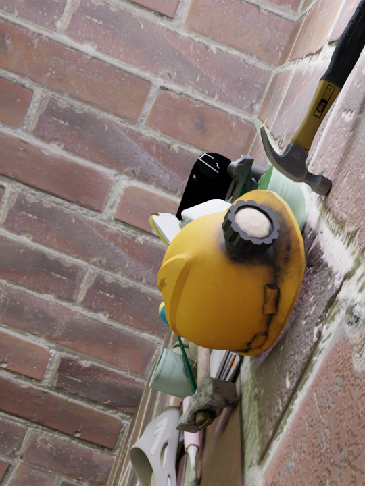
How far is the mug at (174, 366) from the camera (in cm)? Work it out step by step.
Edges: (177, 342), (177, 396)
True size parallel to the image plane ≈ 11.0 cm
Size in pixels = 396 − 342 = 54 px
Focal length ≈ 620 px
Depth = focal length × true size ÷ size in pixels = 620 × 11.0 ÷ 54 = 126.3 cm
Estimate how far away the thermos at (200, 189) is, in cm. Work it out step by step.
Edges: (203, 153), (180, 219)
True size parallel to the image plane ≈ 14.4 cm
Size in pixels = √((203 − 180)² + (219 − 153)²) = 70 px
Depth = focal length × true size ÷ size in pixels = 620 × 14.4 ÷ 70 = 127.5 cm
